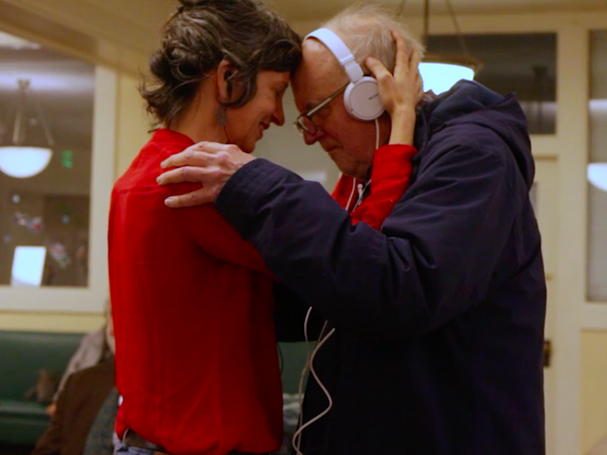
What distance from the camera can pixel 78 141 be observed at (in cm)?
651

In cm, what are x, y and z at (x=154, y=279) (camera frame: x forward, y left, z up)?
(140, 22, -8)

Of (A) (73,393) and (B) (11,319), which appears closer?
(A) (73,393)

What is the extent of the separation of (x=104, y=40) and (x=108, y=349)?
1.77m

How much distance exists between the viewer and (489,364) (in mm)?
1367

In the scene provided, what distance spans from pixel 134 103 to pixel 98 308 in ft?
4.67

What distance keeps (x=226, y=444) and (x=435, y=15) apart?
5058 mm

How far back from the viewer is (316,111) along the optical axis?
5.37 feet

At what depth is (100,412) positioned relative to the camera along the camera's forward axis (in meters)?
3.60

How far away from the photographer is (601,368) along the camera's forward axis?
5691mm

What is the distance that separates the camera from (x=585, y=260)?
579cm

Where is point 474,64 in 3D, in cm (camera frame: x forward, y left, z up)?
(354, -65, 62)

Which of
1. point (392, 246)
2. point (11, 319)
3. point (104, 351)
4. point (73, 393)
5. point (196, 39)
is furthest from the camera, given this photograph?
point (11, 319)

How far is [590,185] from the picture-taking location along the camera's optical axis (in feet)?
19.2

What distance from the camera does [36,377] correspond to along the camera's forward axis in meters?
6.17

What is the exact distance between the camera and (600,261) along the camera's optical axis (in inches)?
230

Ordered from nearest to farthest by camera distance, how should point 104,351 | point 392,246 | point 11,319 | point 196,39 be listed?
1. point 392,246
2. point 196,39
3. point 104,351
4. point 11,319

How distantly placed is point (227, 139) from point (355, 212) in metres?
0.28

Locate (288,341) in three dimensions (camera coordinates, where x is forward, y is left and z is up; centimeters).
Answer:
(176, 3, -21)

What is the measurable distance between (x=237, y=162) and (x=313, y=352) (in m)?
0.37

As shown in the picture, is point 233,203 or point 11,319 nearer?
point 233,203

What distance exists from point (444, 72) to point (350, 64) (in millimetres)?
1774
